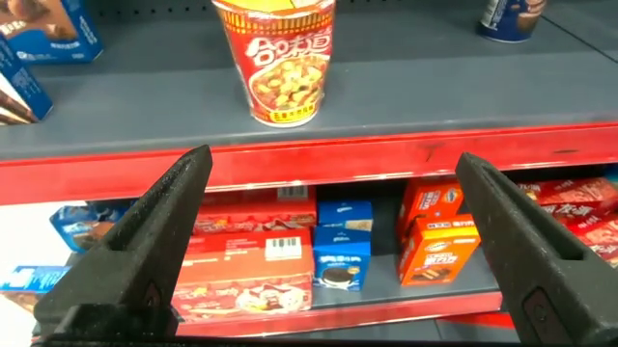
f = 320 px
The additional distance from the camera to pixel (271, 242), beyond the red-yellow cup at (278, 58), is 25.6 cm.
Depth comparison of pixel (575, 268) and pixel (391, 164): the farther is pixel (391, 164).
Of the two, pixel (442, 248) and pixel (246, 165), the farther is pixel (442, 248).
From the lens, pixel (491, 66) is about 35.7 cm away.
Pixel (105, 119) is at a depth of 28.9 cm.
